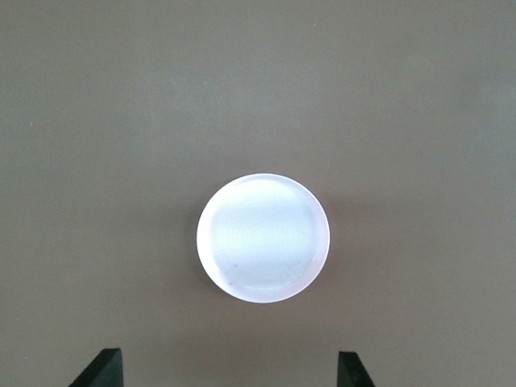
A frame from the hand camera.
Input: Are you pointing at the pink plate at (263, 237) closely enough that the miss is under 5cm?
Output: Yep.
